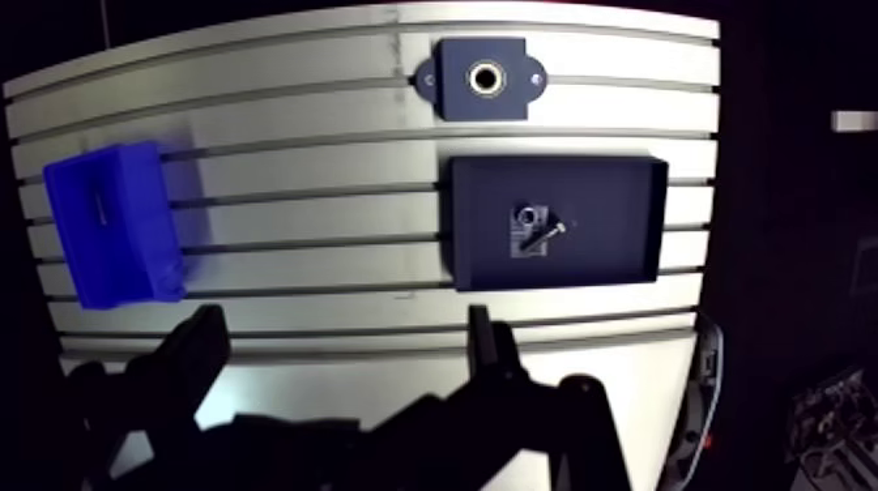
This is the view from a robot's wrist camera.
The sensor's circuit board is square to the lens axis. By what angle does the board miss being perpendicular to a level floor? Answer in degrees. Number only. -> 71
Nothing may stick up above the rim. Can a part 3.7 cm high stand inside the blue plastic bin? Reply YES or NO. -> YES
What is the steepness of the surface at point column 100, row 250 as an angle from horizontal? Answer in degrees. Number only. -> 87
